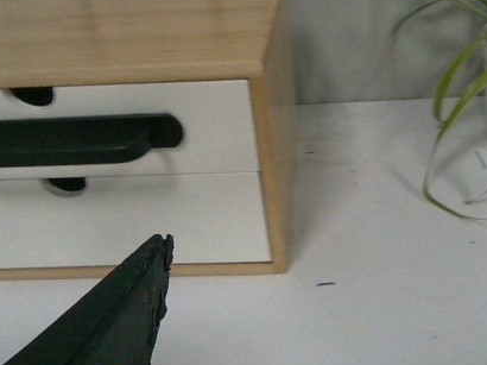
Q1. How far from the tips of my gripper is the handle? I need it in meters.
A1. about 0.314 m

